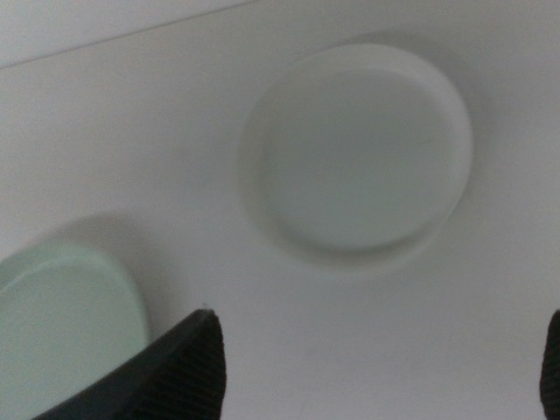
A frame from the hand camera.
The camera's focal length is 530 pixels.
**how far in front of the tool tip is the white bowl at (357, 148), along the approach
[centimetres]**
Looks like 30.7 centimetres.

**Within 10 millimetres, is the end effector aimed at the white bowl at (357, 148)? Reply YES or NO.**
NO

